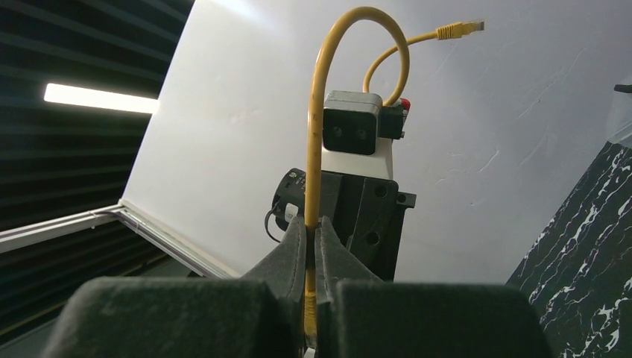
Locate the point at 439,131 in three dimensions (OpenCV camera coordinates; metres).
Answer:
(0.258, -0.106, 0.676)

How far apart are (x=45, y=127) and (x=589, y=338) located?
8.456 feet

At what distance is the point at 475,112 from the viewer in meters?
0.653

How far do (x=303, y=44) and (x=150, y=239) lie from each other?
64.2 cm

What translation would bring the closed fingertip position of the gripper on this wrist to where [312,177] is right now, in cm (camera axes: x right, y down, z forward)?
(0.6, -1.9, -2.4)

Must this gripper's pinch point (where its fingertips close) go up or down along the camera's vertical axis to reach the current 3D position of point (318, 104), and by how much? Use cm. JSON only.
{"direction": "up", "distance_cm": 4.7}

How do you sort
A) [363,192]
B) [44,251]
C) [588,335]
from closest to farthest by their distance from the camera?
1. [363,192]
2. [588,335]
3. [44,251]

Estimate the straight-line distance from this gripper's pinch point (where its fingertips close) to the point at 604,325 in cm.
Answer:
45.1

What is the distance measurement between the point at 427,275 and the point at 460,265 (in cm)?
7.3

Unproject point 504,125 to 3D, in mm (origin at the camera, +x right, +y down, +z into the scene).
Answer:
(376, -113, 640)

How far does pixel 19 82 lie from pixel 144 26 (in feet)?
2.461

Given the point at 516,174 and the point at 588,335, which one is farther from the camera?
the point at 516,174

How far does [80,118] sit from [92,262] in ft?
4.594

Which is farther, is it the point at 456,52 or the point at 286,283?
the point at 456,52

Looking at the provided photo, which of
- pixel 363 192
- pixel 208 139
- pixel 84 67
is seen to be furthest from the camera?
pixel 84 67

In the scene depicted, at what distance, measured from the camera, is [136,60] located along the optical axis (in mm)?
2120

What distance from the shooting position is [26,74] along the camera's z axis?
171.3 cm

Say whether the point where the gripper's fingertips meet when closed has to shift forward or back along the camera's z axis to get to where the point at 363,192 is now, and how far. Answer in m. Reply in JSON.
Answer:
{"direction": "forward", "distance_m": 0.070}

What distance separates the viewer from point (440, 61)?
0.657 m

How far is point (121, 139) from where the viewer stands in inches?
96.94

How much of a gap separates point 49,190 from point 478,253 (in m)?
2.655

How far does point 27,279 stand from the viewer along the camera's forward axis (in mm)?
2389

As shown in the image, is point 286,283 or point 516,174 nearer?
point 286,283

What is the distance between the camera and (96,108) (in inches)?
84.20

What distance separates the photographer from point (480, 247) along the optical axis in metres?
0.679

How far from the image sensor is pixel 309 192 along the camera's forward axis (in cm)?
12.7

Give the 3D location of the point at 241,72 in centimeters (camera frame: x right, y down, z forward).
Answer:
(-18.1, -26.2, 77.1)
